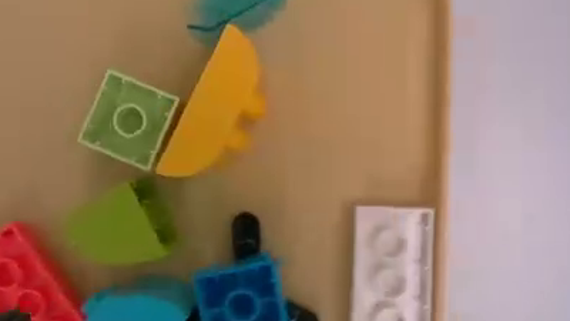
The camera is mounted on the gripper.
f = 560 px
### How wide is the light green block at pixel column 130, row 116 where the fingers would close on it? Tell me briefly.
32 mm, roughly.

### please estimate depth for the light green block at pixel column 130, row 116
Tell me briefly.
About 227 mm.

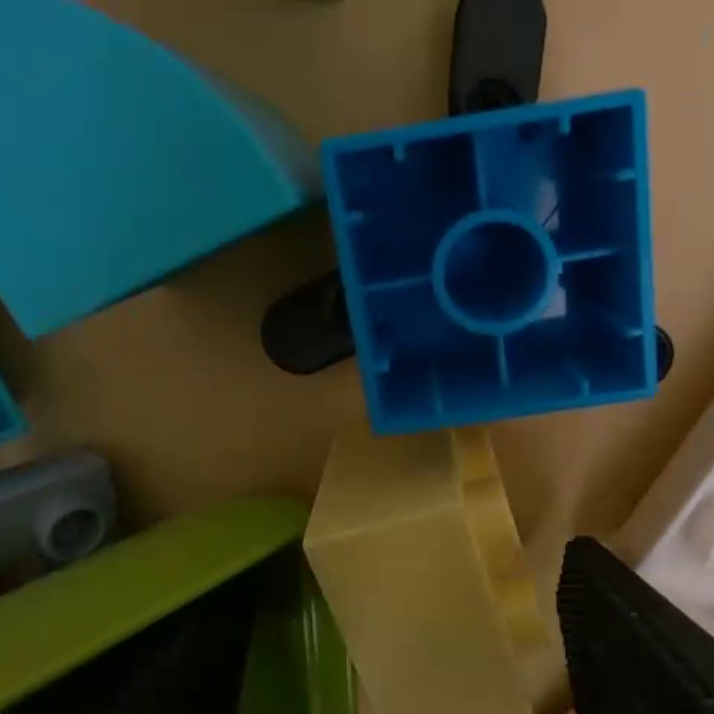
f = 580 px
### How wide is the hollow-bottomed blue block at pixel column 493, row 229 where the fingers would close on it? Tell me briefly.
32 mm, roughly.

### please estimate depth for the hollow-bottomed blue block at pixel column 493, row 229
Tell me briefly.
About 66 mm.

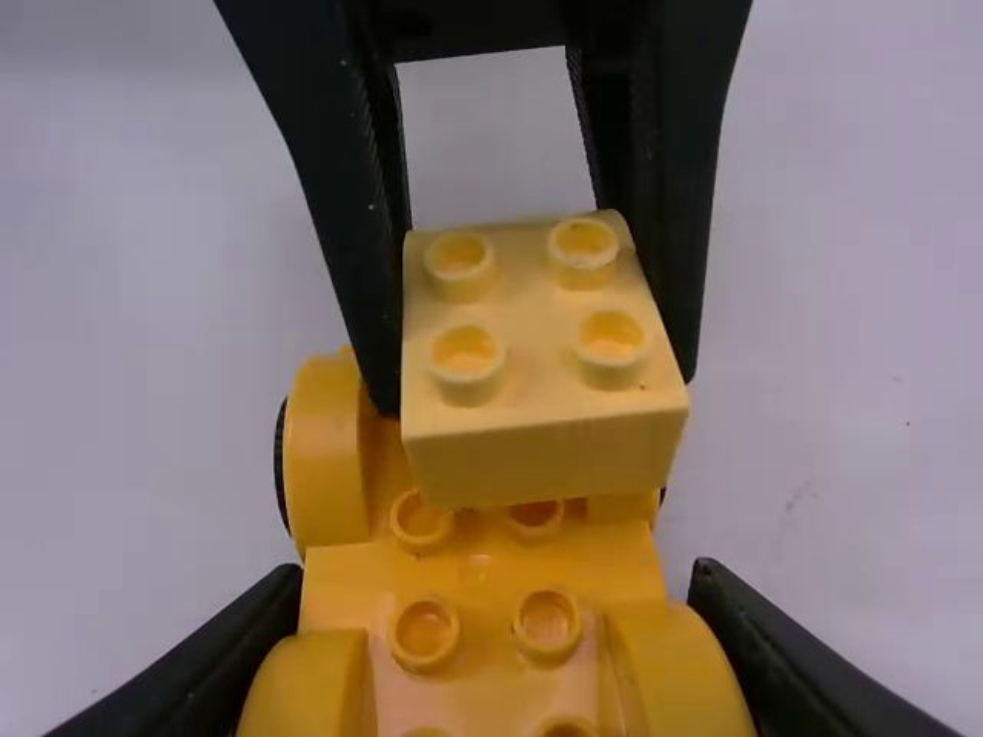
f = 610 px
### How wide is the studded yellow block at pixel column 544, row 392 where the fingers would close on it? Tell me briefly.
32 mm, roughly.

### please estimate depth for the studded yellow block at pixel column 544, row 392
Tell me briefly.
About 71 mm.

